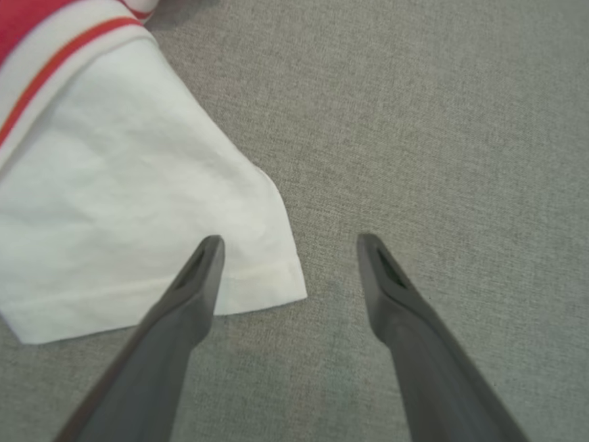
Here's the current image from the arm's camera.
The spot at pixel [521, 59] is further than the spot at pixel [391, 327] by how much? Tell me briefly.
Answer: The spot at pixel [521, 59] is farther by 12.2 centimeters.
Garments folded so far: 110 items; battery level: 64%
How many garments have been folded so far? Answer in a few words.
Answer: 110 items
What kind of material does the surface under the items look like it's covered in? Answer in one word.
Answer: Fabric
With the white sleeve at [116, 212] as zero, what's the depth of the spot at pixel [416, 169]? Tell me briefly.
Answer: 5.0 centimeters, approximately.
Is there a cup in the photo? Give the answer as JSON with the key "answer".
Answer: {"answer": "no"}
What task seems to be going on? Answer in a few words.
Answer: Handling or folding a garment
